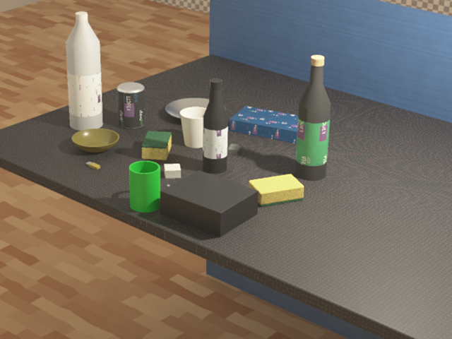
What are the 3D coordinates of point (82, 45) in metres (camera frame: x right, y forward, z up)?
(-0.369, 2.531, 0.320)

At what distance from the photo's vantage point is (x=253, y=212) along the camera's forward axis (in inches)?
86.47

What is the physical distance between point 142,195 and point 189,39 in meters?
4.078

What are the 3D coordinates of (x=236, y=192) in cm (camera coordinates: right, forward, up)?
(2.3, 217.5, -5.1)

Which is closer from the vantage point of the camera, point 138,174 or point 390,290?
point 390,290

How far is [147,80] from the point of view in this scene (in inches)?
117.81

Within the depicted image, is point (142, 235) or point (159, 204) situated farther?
point (142, 235)

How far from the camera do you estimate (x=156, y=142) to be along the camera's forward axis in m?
2.473

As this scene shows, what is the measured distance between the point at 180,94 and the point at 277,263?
39.21 inches

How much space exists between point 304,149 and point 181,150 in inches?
13.74

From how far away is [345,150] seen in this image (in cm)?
254.7

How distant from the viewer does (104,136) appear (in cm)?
256.0

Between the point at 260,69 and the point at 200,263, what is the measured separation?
2.943 feet

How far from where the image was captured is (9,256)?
369.1 cm

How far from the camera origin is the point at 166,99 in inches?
112.37

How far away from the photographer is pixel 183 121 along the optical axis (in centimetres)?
251.3

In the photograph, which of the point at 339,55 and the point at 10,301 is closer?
the point at 339,55
